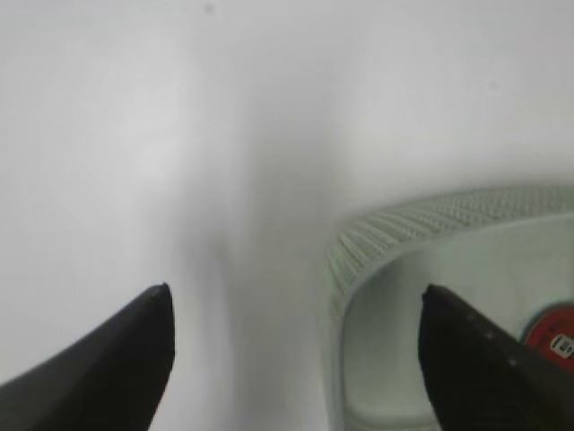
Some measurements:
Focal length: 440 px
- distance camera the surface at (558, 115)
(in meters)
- Depth: 0.246 m.
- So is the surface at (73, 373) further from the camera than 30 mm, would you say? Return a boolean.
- true
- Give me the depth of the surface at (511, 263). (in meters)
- Approximately 0.248 m.
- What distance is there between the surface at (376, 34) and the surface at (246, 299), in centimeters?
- ~15.5 cm
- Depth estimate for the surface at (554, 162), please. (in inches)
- Close to 9.9 in.
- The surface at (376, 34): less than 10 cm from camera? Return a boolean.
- false
